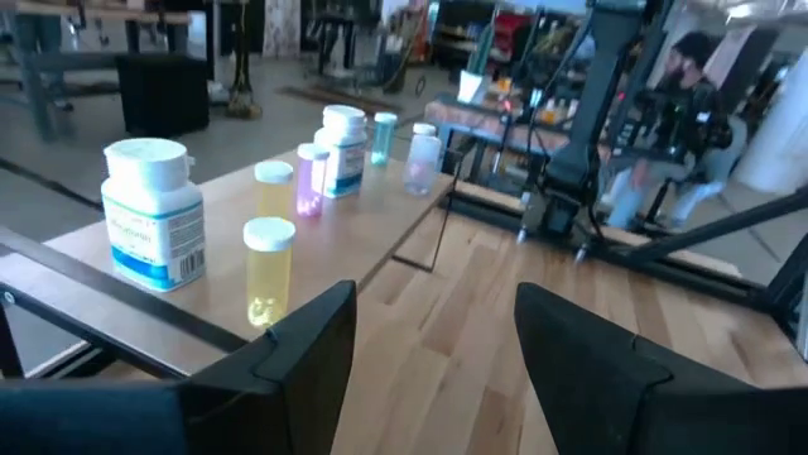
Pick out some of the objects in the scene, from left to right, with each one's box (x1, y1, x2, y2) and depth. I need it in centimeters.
white pill bottle: [101, 138, 205, 292], 21.9 cm
black box: [116, 54, 210, 138], 284.1 cm
yellow vial: [244, 217, 295, 329], 20.5 cm
yellow vial: [254, 161, 294, 219], 28.1 cm
purple vial: [295, 143, 330, 217], 33.6 cm
white pill bottle: [312, 105, 367, 198], 37.9 cm
clear vial: [371, 112, 398, 166], 49.3 cm
clear vial: [403, 134, 442, 196], 44.5 cm

